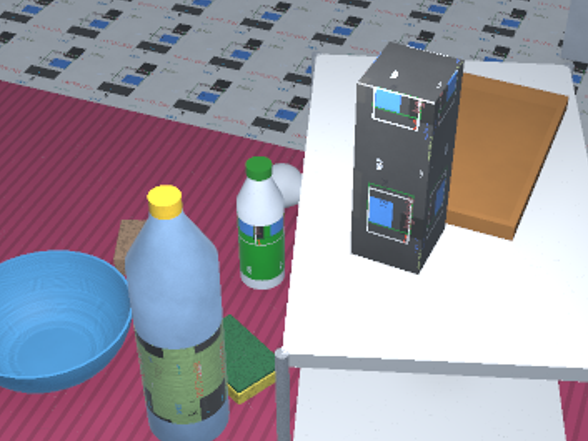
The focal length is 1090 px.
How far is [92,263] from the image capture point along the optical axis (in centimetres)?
127.7

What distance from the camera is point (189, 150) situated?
154.8 cm

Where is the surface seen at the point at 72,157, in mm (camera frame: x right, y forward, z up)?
(-309, 1537, 88)

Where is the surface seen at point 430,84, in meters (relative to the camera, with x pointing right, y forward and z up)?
(0.109, 0.869, 0.109)

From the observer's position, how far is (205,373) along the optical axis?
3.579 ft

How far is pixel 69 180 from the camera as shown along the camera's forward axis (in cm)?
149.8

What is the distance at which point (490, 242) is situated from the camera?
1.004m

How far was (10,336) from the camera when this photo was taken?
1.268 metres

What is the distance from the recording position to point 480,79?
1178 mm

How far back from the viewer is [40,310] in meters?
1.292

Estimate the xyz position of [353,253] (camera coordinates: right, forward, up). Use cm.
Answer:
(5.5, 99.1, -3.0)

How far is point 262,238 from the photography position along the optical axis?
1281 mm
